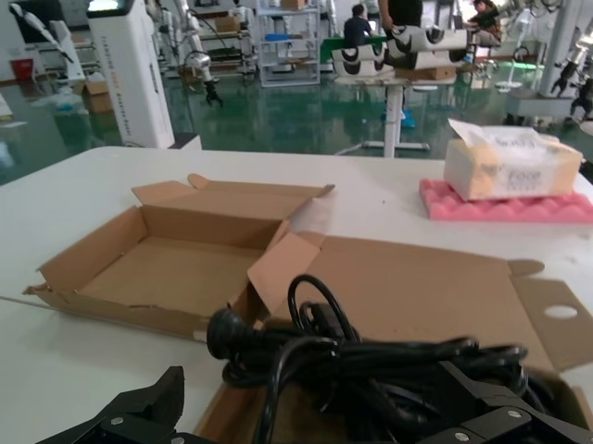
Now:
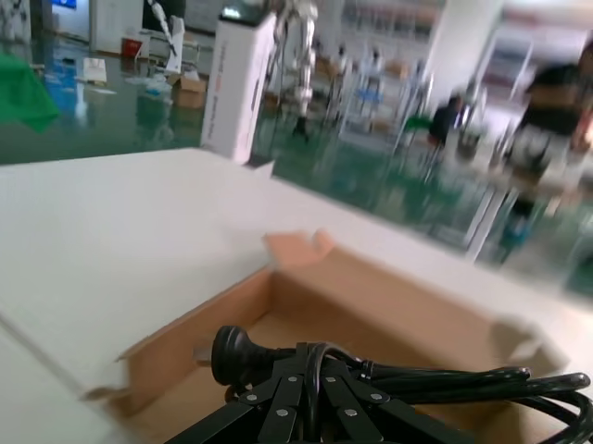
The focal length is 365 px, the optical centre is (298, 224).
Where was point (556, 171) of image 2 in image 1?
[426, 52]
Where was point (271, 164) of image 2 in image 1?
[198, 138]
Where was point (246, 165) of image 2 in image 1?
[172, 147]
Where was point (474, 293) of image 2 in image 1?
[314, 176]
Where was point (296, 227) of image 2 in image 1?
[179, 178]
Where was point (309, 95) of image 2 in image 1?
[206, 59]
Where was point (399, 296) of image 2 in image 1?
[248, 196]
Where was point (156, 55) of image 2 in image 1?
[52, 67]
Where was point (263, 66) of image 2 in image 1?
[150, 47]
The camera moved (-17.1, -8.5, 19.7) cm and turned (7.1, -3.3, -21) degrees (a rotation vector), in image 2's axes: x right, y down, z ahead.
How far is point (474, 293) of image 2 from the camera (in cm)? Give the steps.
Same point in image 1: (314, 176)
Lens distortion: small
Without the rotation = (314, 176) rotated by (-7.1, 3.3, 21) degrees = (342, 233)
Parallax in x = 342 - 474 = -132 px
Pixels from centre = 342 - 298 = 44 px
Depth = (focal length · move right - pixels from centre · move ahead) / parallax = (365 · (-17.1) - 44 · 19.7) / (-132) = (-6241.5 - 866.8) / (-132) = -7108.3 / (-132) = 53.9 cm
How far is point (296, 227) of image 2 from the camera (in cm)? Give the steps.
Same point in image 1: (179, 178)
Lens distortion: small
Without the rotation = (179, 178) rotated by (-7.1, 3.3, 21) degrees = (218, 188)
Parallax in x = 218 - 296 = -78 px
Pixels from centre = 218 - 298 = -80 px
Depth = (focal length · move right - pixels from centre · move ahead) / parallax = (365 · (-17.1) - (-80) · 19.7) / (-78) = (-6241.5 - (-1576)) / (-78) = -4665.5 / (-78) = 59.8 cm
